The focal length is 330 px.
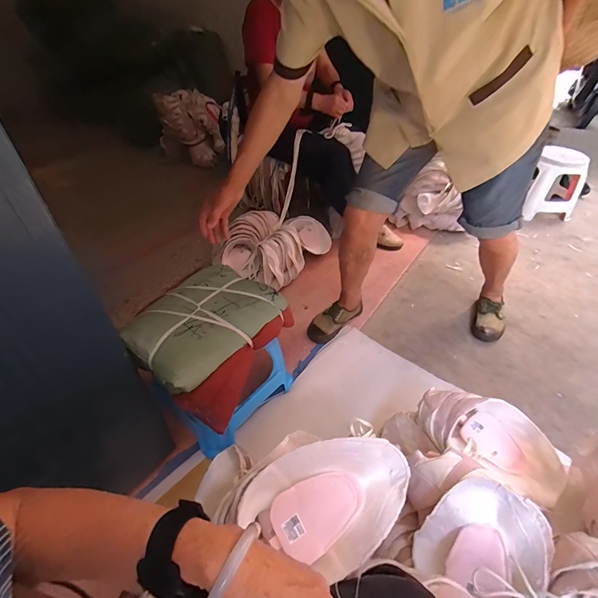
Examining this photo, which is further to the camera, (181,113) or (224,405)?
(181,113)

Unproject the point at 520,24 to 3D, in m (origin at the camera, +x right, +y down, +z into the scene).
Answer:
(0.410, -0.508, 0.611)

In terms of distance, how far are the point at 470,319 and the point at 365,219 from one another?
652 mm

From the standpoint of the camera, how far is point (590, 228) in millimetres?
1830

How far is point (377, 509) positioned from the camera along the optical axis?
43.4 centimetres

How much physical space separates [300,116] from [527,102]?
0.920 metres

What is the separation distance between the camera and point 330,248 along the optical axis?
1500 mm

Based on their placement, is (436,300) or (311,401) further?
(436,300)

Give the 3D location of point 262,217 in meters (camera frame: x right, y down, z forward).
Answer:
(-0.164, -0.367, 1.481)

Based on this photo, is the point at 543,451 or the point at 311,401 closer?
the point at 543,451

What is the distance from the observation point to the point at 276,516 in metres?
0.444

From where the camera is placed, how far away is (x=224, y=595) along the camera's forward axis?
0.224m

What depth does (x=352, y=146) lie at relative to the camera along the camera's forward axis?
1.446 meters

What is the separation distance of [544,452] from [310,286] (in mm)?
890

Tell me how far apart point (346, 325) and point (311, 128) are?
949 millimetres

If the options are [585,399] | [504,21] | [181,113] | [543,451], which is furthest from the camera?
[181,113]

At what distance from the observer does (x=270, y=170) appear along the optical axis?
62.66 inches

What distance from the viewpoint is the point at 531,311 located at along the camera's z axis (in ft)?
4.339

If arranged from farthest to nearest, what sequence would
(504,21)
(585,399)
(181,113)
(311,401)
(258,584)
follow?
(181,113), (585,399), (311,401), (504,21), (258,584)

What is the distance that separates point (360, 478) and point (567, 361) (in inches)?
40.20

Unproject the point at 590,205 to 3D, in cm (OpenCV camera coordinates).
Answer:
(180.7, -58.2, 204.6)

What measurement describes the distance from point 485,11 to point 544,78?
249mm

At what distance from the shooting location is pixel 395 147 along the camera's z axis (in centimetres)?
81.4
